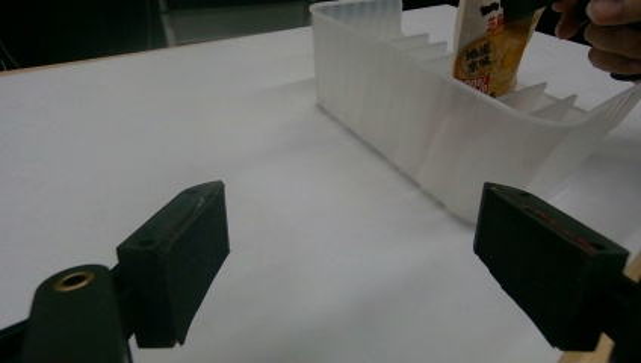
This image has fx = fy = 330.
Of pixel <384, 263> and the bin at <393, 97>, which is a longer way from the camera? bin at <393, 97>
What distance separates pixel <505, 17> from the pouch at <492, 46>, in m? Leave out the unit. 0.018
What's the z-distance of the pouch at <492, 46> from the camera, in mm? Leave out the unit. 219
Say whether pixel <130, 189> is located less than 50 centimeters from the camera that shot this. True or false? True
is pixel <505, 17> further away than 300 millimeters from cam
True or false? False
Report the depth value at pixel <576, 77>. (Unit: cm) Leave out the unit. 44.7
